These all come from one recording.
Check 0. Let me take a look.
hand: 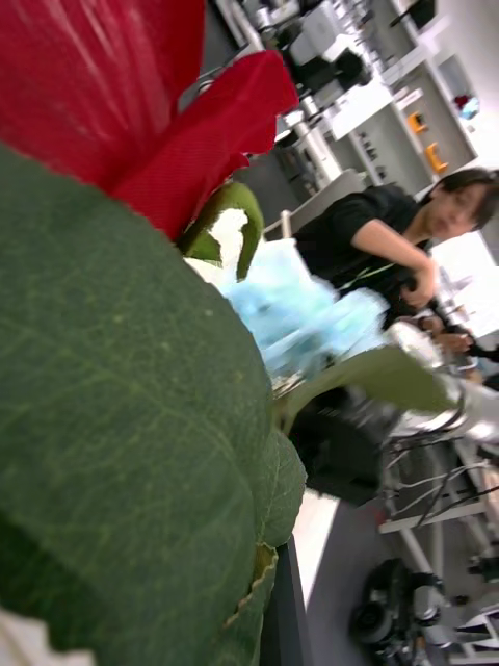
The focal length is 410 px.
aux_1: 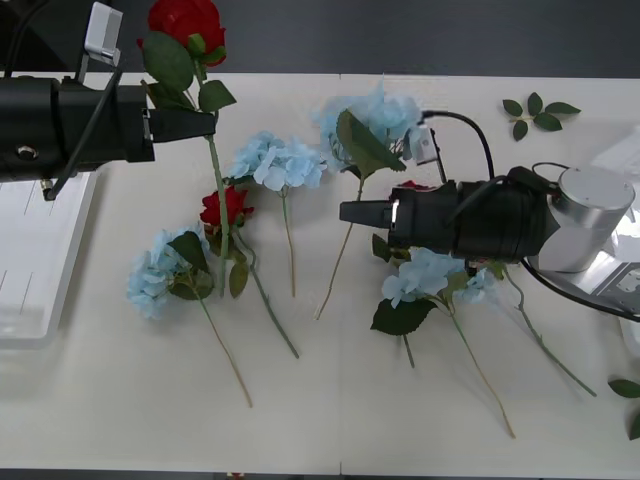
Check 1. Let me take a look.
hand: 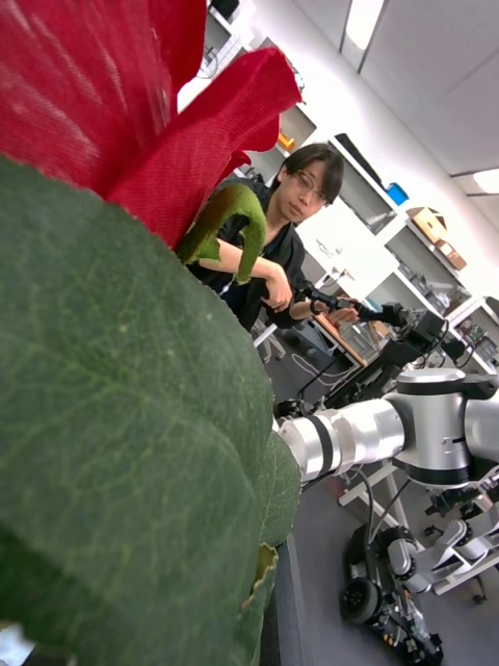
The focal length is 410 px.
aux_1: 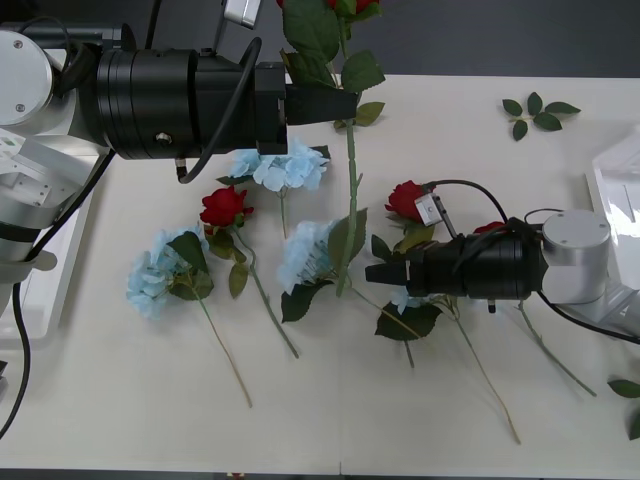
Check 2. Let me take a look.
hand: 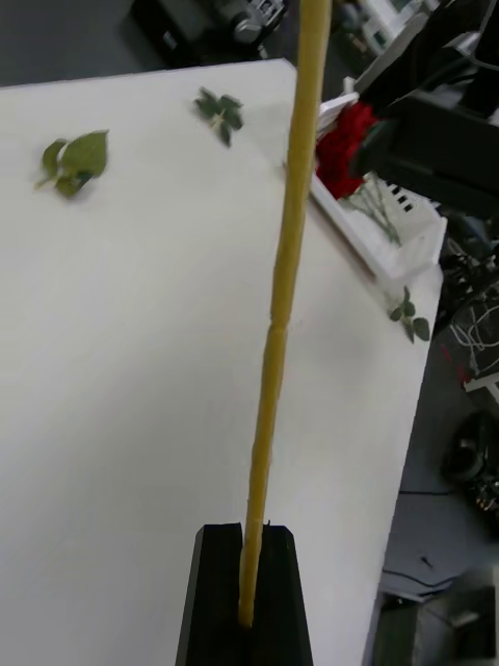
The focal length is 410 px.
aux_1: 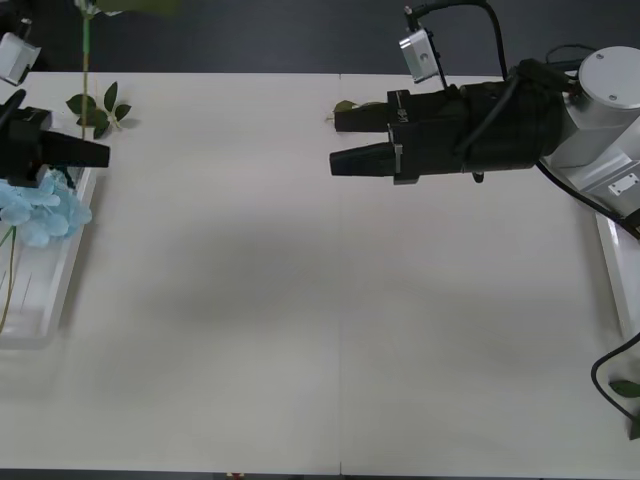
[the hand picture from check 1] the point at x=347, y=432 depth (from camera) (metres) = 0.43
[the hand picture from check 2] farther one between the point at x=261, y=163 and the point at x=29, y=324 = point at x=261, y=163
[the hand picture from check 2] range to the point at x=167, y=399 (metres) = 0.42
